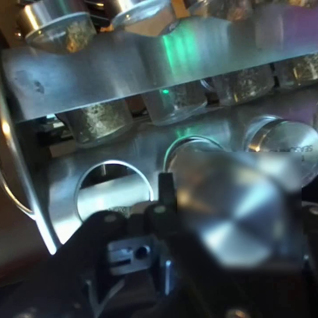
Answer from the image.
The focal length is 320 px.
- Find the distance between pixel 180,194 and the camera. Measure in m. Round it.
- Pixel 180,194 is at a depth of 0.13 m.
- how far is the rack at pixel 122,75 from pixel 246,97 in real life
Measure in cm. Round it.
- Pixel 246,97 and the rack at pixel 122,75 sit about 9 cm from each other.
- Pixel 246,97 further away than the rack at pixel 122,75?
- Yes.
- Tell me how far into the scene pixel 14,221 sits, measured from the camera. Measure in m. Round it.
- Along the camera's viewing axis, pixel 14,221 is 0.58 m out.
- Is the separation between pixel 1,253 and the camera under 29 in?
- Yes.
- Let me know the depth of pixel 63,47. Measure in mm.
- Seen from the camera, pixel 63,47 lies at a depth of 194 mm.
